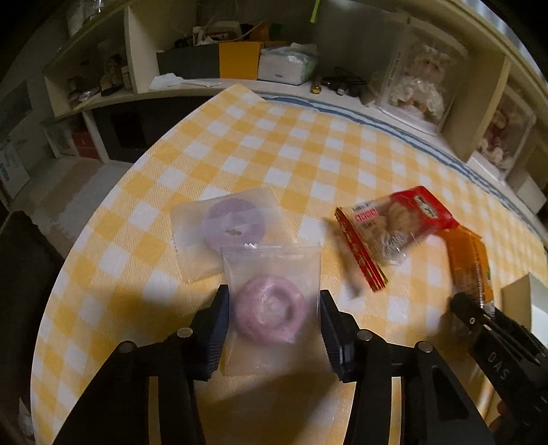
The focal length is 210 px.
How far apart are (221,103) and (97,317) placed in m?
0.196

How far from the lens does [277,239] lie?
0.115 m

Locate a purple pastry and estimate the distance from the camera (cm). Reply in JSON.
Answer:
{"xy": [226, 225], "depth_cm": 11.5}

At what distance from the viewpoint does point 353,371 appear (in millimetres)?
63

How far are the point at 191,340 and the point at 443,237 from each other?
6.75 inches

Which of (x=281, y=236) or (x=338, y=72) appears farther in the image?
(x=338, y=72)

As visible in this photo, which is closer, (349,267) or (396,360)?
(396,360)

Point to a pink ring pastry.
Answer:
(271,310)

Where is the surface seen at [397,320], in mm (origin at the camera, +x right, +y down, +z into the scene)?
(66, 43, 98)

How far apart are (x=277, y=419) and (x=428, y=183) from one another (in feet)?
0.655

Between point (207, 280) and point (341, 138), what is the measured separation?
0.490 feet

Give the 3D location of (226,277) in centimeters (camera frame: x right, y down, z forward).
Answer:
(-2.3, 1.8, 10.2)

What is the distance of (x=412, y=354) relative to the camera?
63mm

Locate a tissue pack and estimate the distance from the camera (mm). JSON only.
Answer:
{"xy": [288, 65], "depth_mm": 259}

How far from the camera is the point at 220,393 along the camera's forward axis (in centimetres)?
7.8

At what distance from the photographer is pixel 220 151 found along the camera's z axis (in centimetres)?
14.1

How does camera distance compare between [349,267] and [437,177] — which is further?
[437,177]

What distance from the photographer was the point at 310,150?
0.150 meters

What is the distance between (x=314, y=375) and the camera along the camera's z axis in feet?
0.281

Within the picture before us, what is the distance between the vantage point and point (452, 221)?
0.107 metres
